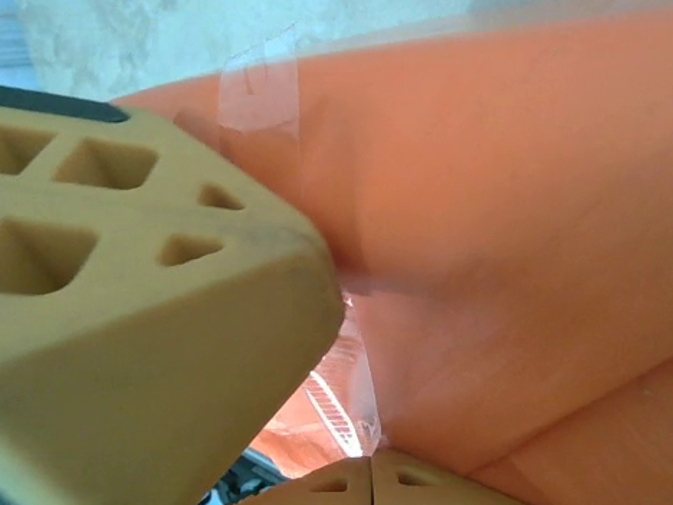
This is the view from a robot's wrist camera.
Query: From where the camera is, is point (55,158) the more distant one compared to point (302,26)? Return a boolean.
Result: false
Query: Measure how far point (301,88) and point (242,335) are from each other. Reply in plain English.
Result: I'd say 0.034 m.
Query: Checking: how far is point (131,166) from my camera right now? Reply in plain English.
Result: That's 0.076 m.
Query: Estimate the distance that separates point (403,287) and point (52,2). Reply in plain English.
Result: I get 0.533 m.
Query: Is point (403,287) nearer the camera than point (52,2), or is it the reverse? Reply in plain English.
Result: It looks like point (403,287) is nearer.
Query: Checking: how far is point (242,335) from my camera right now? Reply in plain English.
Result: I'd estimate 0.061 m.
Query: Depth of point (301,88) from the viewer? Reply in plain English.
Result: Estimated at 0.075 m.
